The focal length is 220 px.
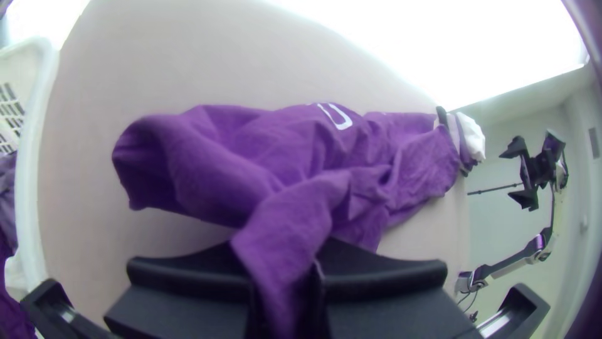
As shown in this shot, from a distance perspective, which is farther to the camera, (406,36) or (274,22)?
(406,36)

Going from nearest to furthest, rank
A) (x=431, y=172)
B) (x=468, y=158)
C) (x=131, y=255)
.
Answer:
(x=131, y=255), (x=431, y=172), (x=468, y=158)

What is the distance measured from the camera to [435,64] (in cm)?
56.7

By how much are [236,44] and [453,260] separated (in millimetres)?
772

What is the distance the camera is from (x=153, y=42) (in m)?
0.15

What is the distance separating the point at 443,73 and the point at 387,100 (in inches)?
22.30

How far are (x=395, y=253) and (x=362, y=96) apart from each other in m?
0.25

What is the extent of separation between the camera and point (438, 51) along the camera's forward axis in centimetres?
49.3

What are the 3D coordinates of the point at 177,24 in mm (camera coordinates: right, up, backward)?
(-110, 152, -161)

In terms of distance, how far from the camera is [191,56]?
0.547 feet

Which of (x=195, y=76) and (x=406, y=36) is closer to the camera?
(x=195, y=76)

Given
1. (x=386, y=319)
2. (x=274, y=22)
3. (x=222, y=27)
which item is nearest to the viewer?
(x=386, y=319)

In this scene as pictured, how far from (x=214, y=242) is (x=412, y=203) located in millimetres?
291

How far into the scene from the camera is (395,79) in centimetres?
41.6

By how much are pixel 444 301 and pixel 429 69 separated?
85.7cm

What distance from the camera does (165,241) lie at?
13.2cm

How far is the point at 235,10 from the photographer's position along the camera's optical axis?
0.670ft

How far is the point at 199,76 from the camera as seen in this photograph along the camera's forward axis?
0.17m

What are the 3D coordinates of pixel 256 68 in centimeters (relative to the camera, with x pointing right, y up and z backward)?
(-3.0, 10.9, -20.5)

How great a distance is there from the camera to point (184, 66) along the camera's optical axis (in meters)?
0.16

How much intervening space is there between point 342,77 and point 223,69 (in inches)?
7.08

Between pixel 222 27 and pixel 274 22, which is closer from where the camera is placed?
pixel 222 27

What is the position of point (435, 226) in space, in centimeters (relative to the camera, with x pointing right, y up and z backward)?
(34.6, -12.3, -40.3)
